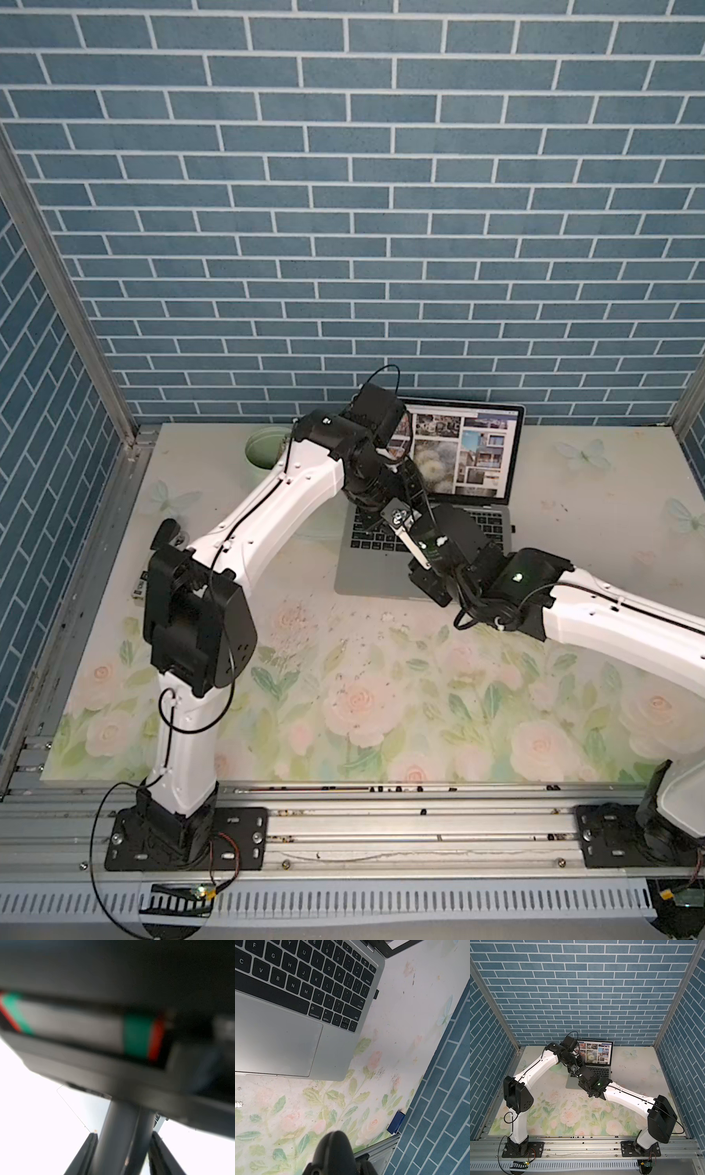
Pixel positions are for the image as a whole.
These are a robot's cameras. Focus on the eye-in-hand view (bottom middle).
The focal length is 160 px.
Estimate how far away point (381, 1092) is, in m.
0.465
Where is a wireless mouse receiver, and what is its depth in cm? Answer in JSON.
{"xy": [376, 993], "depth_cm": 28.9}
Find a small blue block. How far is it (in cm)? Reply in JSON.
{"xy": [396, 1123], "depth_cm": 59.5}
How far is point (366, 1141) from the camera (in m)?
0.547
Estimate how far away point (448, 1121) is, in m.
0.566
